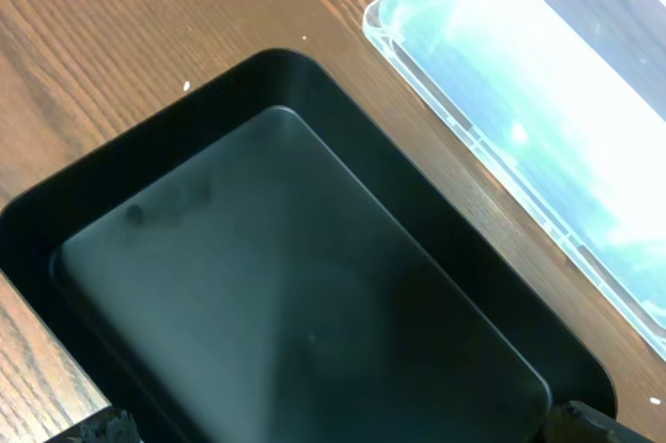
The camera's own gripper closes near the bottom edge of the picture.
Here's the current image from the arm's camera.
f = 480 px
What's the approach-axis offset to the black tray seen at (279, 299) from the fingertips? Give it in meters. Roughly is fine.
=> Around 0.15 meters
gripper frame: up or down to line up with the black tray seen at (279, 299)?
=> Down
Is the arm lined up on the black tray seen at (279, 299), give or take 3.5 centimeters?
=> No
